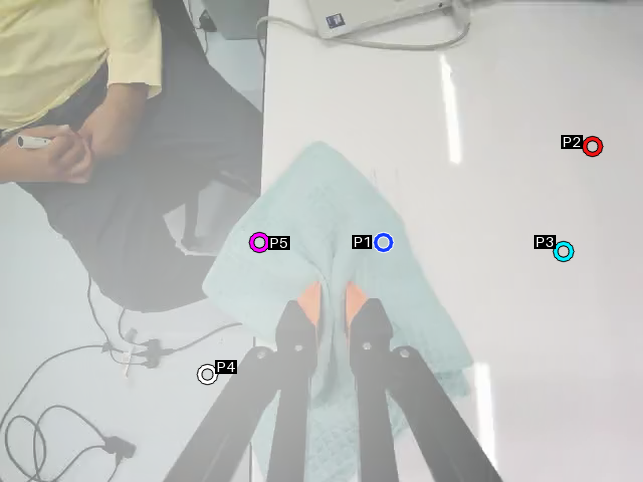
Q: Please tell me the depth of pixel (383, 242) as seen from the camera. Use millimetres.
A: 207
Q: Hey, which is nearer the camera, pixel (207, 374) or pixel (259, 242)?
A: pixel (259, 242)
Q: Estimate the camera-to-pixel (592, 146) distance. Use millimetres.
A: 233
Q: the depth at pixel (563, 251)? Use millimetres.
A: 214
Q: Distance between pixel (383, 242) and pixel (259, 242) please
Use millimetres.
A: 109
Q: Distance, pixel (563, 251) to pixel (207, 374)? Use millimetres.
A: 1141
